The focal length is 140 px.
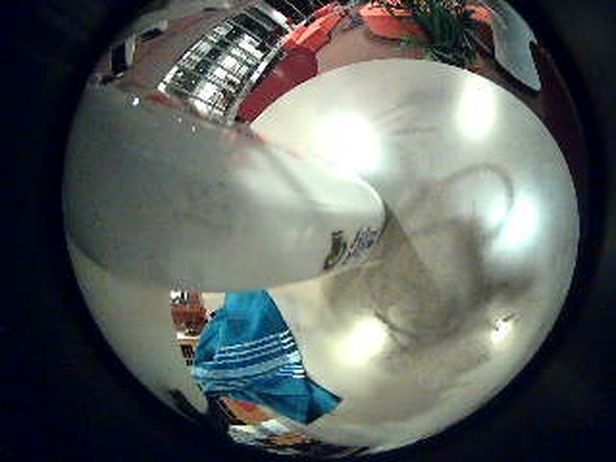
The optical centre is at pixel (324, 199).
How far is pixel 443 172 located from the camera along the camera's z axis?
0.078 metres

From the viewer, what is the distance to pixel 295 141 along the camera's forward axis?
18.7cm

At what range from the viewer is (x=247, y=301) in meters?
0.153

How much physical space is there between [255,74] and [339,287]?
5666 mm

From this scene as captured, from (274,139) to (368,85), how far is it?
16.8 cm

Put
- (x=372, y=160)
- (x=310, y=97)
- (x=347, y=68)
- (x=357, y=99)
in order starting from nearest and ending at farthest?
(x=372, y=160) < (x=357, y=99) < (x=347, y=68) < (x=310, y=97)

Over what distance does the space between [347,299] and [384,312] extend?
0.030 metres

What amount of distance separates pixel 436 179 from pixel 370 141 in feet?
0.203

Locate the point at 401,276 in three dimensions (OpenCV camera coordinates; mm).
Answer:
(48, 53, 79)

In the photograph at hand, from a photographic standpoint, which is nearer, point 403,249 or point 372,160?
point 403,249

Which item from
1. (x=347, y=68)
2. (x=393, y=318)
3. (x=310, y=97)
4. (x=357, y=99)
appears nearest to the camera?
(x=393, y=318)

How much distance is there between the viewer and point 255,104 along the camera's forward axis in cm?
60.3

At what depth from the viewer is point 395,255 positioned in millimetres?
85

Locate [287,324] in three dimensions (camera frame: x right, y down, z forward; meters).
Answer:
(-0.043, 0.144, 0.121)

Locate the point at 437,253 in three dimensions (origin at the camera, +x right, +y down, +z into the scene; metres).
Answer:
(0.067, 0.036, 0.070)

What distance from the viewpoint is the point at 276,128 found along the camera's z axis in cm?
23.8

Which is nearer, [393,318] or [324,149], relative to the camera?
[393,318]

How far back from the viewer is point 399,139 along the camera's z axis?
0.102 metres

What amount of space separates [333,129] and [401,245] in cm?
12.7

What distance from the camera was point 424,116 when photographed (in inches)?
3.62

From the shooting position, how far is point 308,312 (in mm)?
111

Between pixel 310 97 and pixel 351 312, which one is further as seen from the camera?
pixel 310 97
